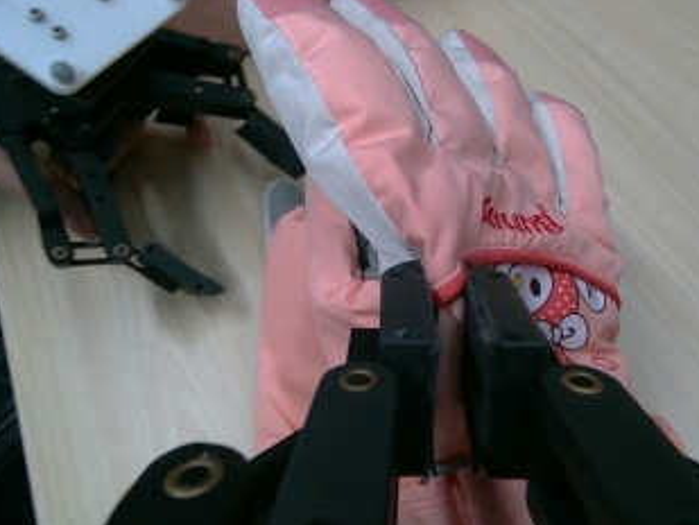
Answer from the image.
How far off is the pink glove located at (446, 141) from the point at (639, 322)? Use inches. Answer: 6.3 in
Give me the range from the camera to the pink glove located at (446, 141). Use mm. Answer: 112 mm
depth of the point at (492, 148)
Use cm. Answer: 12.9 cm
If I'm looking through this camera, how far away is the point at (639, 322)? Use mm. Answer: 215 mm
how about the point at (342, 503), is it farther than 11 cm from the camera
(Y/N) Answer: N
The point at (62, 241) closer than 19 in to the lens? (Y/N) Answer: Y
